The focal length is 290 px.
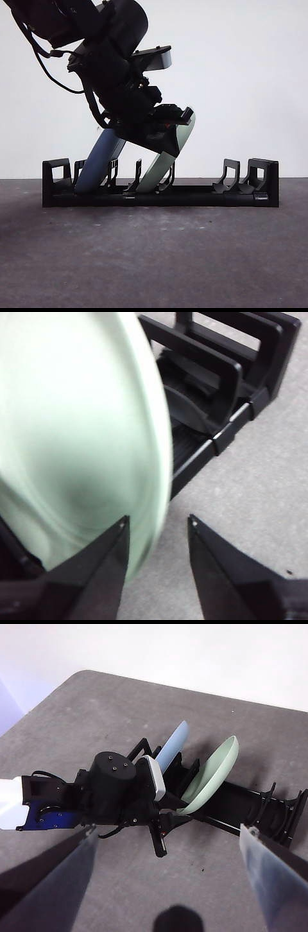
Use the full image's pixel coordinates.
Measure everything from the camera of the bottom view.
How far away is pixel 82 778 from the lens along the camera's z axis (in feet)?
1.365

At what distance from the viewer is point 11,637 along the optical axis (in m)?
1.202

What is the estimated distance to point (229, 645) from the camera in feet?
2.492

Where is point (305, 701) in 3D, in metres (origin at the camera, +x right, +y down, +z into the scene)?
(0.411, -0.208, 0.760)

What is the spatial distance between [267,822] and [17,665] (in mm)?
1263

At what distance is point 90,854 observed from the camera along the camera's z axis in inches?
4.72

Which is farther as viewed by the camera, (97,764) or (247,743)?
(247,743)

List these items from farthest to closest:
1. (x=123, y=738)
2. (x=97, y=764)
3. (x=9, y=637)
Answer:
(x=9, y=637), (x=123, y=738), (x=97, y=764)

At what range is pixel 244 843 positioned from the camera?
0.423ft

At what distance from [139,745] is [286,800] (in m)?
0.360

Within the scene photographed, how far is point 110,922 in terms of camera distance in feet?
1.782

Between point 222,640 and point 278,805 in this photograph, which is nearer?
point 278,805

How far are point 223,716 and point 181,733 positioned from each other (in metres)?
0.295

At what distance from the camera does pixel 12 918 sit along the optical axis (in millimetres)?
72

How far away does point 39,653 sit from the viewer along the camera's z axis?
1.186 metres

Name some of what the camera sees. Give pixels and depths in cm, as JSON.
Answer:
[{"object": "blue plate", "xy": [172, 742], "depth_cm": 57.6}, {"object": "rack", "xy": [272, 807], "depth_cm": 61.0}]

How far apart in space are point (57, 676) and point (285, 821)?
1.071 metres

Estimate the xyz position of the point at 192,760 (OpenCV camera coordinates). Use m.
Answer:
(0.100, -0.046, 0.752)
